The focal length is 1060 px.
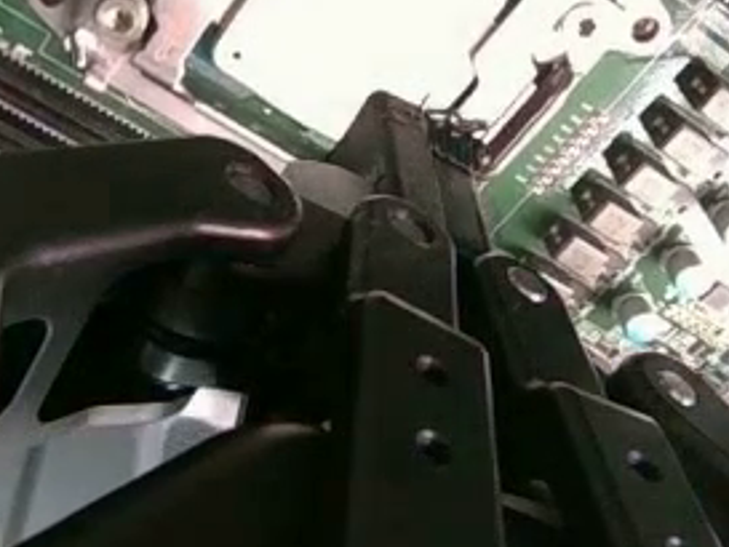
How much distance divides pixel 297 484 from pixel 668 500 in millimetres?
32

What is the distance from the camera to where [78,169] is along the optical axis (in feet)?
0.33

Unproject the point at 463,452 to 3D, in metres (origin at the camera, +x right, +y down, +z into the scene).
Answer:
(0.008, 0.014, 0.086)

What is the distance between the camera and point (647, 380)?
0.391ft

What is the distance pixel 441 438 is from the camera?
0.09 m

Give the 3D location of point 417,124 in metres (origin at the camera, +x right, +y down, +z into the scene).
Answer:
(0.008, -0.022, 0.153)

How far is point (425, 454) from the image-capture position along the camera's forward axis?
8.6cm

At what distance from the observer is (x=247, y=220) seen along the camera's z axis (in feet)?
0.35

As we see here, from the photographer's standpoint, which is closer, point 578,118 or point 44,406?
point 44,406

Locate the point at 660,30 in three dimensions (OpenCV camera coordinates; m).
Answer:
(0.055, -0.045, 0.197)

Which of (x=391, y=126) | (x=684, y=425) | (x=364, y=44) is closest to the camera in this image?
(x=684, y=425)

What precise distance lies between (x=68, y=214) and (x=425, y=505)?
41 millimetres

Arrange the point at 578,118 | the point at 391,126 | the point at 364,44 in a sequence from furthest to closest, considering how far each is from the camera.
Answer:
the point at 578,118 → the point at 364,44 → the point at 391,126

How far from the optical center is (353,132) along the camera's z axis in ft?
0.51

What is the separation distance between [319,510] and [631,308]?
16.3 cm

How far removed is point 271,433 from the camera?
88mm

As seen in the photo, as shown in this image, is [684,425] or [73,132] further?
[73,132]

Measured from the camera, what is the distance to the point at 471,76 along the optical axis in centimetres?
19.4

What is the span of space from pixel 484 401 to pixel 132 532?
34mm

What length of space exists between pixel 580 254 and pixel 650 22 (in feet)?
0.16

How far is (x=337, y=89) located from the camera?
193mm

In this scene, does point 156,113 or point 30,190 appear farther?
point 156,113

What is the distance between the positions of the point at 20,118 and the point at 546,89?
100mm
